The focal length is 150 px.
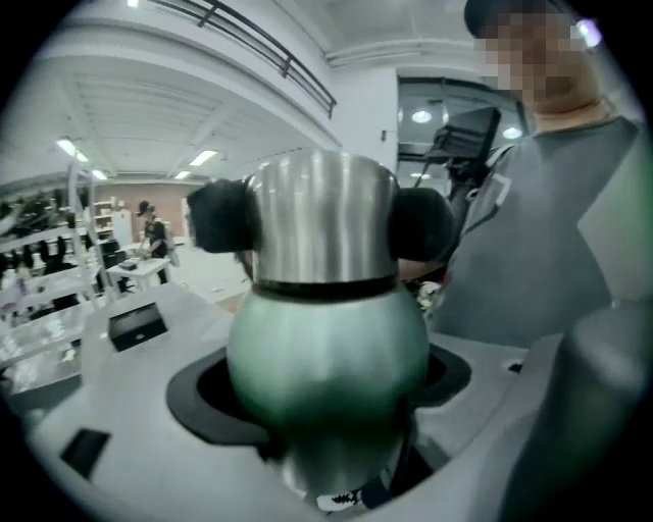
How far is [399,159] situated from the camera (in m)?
2.464

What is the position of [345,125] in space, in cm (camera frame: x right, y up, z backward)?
(40.8, 259.2, -248.1)

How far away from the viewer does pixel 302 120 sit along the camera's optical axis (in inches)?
66.54

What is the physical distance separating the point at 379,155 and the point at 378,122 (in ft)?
2.164

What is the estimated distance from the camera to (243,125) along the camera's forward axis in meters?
1.882

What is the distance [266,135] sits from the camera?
227.2 cm

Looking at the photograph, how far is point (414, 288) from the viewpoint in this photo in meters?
2.308

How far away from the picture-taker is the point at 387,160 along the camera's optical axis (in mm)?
2270

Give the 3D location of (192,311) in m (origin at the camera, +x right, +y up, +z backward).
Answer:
(-0.629, -0.260, -0.577)

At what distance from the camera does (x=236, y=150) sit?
287.8cm

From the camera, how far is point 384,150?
2.249 metres

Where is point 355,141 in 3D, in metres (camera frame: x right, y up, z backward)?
(0.579, 2.177, -2.460)

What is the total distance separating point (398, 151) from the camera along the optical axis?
2345 millimetres
